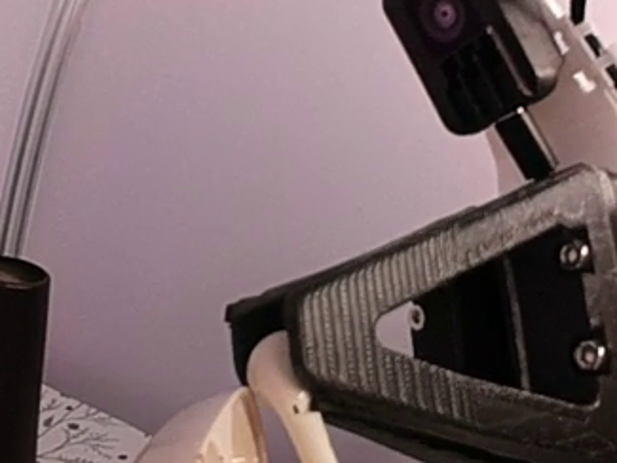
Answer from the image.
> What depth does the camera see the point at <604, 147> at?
Roughly 16.3 centimetres.
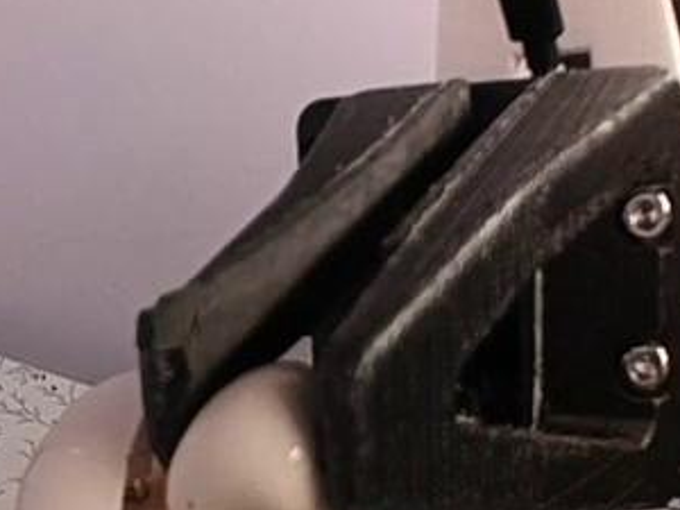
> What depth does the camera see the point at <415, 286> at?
Roughly 6.5 centimetres.
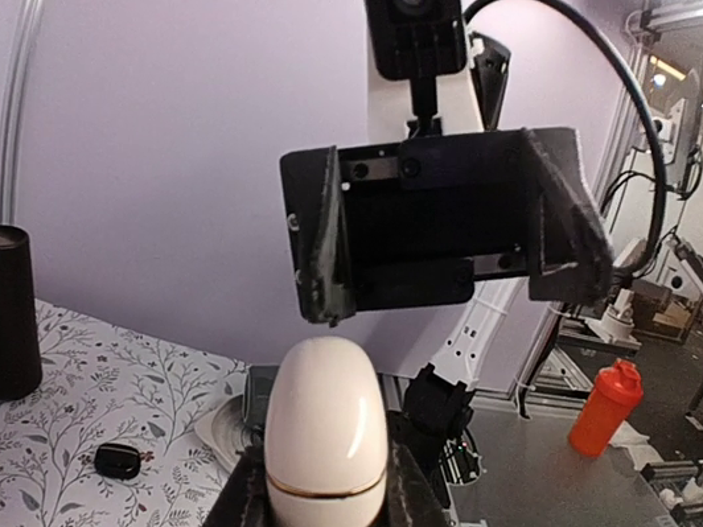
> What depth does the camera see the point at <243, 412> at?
Roughly 55.3 centimetres.
